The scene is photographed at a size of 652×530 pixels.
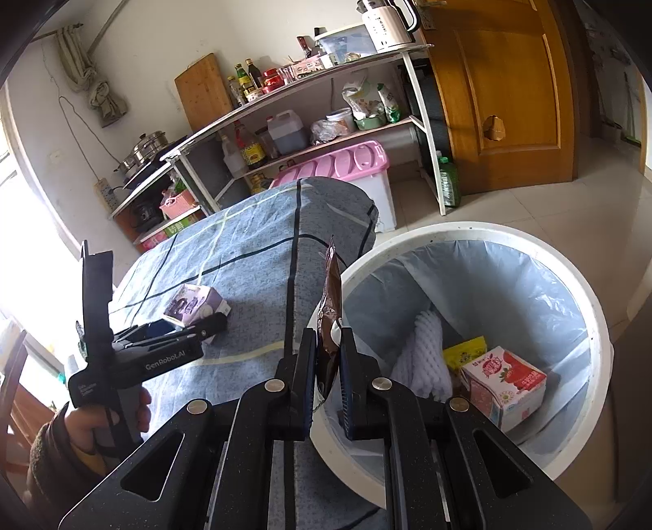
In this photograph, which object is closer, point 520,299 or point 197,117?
point 520,299

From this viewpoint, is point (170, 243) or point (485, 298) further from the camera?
point (170, 243)

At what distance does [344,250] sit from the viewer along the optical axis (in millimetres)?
368

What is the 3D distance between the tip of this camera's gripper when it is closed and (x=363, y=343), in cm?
12.5

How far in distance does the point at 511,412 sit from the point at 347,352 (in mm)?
156

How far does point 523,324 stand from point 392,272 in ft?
0.497

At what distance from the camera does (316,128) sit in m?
1.070

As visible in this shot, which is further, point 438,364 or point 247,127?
point 247,127

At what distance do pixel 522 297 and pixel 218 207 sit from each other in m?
1.223

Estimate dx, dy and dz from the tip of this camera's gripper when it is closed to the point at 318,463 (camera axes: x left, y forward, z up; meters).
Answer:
(0.005, 0.006, -0.092)

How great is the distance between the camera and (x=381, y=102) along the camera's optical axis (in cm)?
93.9

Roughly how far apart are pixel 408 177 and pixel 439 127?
1.333ft

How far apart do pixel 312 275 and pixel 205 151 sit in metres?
1.215

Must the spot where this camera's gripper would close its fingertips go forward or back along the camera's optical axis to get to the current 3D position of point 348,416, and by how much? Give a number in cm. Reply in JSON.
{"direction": "back", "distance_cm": 6.2}

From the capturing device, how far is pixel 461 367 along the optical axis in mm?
195

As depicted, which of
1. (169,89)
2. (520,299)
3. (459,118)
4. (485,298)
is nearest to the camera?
(520,299)

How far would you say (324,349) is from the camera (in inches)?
4.03

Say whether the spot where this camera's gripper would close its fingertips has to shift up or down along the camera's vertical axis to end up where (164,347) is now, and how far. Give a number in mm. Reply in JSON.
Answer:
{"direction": "down", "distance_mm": 19}

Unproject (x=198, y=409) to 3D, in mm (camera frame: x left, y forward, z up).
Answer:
(38, 61, -41)

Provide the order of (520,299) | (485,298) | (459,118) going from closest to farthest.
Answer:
1. (520,299)
2. (485,298)
3. (459,118)

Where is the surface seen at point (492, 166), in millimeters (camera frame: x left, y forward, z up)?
(-788, 907, 504)

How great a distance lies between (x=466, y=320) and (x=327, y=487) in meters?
0.228

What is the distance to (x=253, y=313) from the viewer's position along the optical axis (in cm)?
24.2

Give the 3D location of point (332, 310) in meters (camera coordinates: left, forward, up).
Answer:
(-0.004, 0.115, -0.017)

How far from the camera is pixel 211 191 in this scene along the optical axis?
3.623 ft

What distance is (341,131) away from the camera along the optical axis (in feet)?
3.440

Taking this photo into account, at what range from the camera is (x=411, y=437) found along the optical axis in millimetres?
52
